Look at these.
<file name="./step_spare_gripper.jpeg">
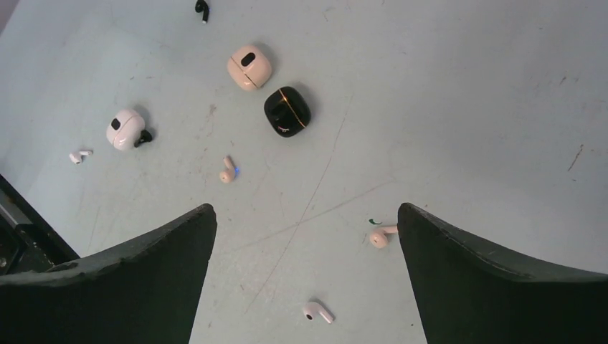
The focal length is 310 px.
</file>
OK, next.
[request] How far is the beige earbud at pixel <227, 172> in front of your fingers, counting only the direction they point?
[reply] Approximately 14.3 centimeters
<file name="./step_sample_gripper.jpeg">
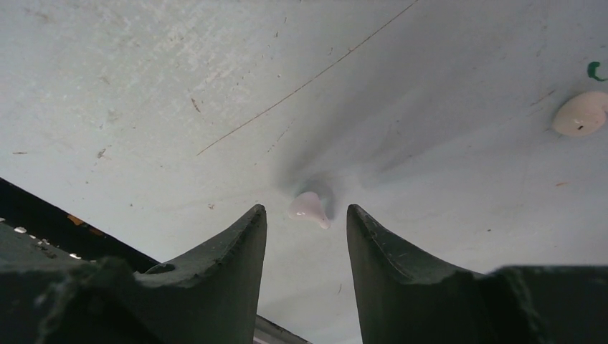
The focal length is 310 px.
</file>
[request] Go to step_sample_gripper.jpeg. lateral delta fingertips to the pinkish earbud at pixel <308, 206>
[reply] 0.2 centimeters right
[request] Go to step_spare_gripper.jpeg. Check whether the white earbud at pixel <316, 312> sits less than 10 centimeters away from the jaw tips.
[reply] No
